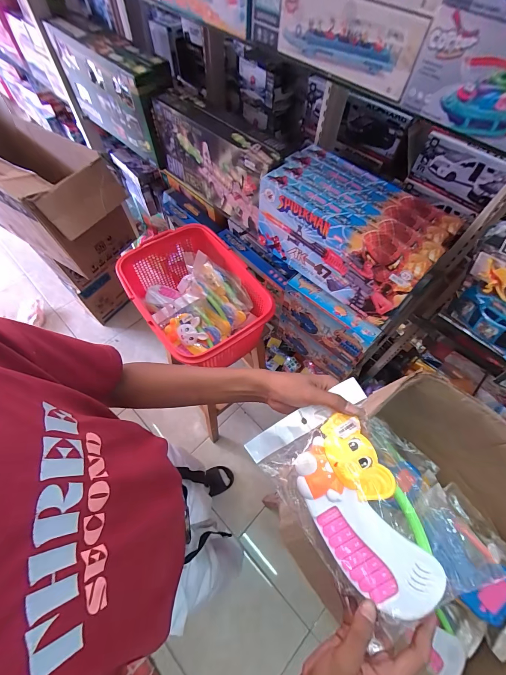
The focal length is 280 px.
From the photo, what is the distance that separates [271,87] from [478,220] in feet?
2.262

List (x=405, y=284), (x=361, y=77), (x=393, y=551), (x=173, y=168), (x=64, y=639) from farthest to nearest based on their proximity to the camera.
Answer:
(x=173, y=168)
(x=405, y=284)
(x=361, y=77)
(x=393, y=551)
(x=64, y=639)

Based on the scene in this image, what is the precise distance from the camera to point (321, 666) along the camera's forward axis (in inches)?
10.93

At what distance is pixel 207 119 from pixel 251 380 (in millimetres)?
734

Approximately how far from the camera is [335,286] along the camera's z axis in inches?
27.47

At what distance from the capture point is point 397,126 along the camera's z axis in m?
0.718

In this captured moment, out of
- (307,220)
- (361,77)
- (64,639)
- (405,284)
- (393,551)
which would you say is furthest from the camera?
(307,220)

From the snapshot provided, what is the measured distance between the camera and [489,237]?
20.25 inches

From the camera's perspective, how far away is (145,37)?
44.97 inches

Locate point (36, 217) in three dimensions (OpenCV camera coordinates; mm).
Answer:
(-646, -358, 845)

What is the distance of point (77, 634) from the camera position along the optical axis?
19.0 cm

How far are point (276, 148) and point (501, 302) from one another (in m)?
0.580

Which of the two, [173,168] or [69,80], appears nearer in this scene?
[173,168]

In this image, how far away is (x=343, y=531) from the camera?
1.049 feet

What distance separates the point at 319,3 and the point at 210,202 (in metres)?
0.533

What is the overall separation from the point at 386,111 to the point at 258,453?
854mm

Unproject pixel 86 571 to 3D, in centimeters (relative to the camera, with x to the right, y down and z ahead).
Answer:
(-12.2, 17.2, 20.9)

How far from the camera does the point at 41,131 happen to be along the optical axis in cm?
99.1

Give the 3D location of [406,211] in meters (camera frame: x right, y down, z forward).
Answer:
(0.323, -0.266, 0.599)

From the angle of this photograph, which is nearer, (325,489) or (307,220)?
(325,489)

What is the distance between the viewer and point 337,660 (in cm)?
27.4

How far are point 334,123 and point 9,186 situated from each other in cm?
95.3

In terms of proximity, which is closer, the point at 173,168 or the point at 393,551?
the point at 393,551
